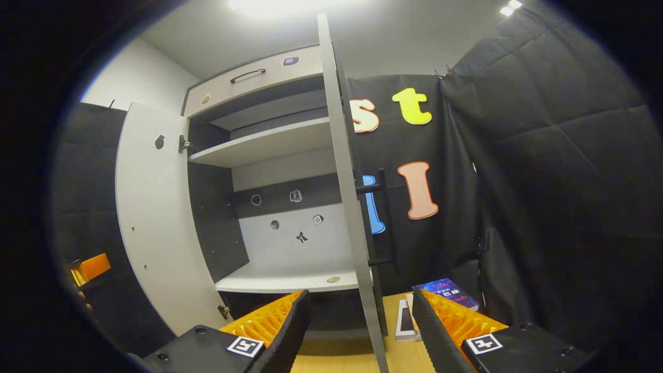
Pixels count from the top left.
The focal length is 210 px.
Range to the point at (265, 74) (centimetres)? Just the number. 48.8
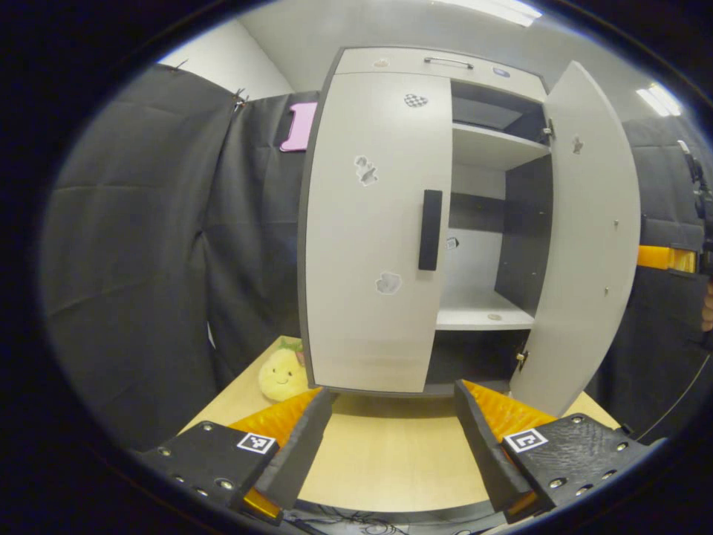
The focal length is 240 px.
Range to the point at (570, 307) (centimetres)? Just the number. 30.3
